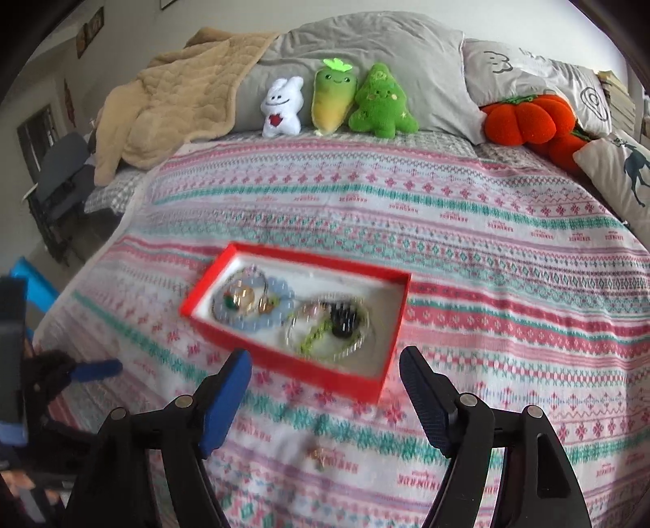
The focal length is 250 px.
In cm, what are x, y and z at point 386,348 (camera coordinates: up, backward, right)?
(-4.3, -16.5, 4.1)

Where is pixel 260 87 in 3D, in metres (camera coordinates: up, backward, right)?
(0.583, -0.547, -0.193)

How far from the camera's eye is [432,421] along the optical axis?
0.071m

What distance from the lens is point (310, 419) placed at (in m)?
0.173

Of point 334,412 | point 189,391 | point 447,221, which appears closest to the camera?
point 334,412

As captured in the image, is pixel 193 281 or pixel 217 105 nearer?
pixel 193 281

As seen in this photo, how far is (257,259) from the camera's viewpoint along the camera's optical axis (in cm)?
23.7

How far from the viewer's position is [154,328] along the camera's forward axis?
22.7 cm

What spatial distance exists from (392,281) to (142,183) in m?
0.788

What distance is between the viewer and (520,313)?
0.640ft

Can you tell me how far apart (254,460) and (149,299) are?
22.4 centimetres

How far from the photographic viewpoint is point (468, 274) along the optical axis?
0.238 meters

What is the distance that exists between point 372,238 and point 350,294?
0.343ft

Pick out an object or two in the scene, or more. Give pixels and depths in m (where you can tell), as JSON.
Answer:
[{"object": "orange pumpkin plush", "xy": [524, 118]}, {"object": "chair", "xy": [61, 179]}, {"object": "red box", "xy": [284, 362], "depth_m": 0.166}, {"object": "beige blanket", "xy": [175, 102], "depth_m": 0.601}, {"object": "deer-print pillow", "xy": [626, 171]}]

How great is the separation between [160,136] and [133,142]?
0.168 metres

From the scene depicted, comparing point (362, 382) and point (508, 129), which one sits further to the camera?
point (508, 129)

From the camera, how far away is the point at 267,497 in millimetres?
133

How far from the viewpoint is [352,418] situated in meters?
0.170
